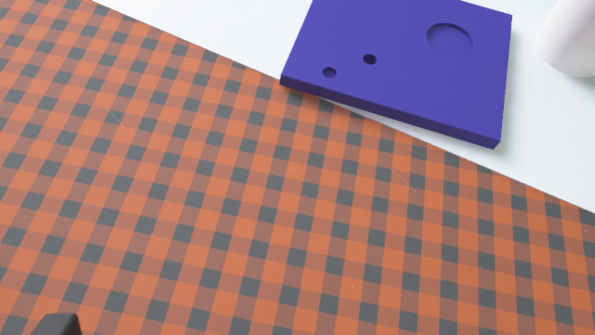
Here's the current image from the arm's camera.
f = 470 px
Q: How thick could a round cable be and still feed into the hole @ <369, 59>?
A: 0.010 metres
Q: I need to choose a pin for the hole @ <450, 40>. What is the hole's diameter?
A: 0.035 metres
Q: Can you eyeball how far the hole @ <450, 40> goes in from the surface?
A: 0.003 metres
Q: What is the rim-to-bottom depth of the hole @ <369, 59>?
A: 0.006 metres
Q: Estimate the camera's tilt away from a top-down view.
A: 30°
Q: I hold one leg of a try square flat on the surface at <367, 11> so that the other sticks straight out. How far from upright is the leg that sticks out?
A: 0°
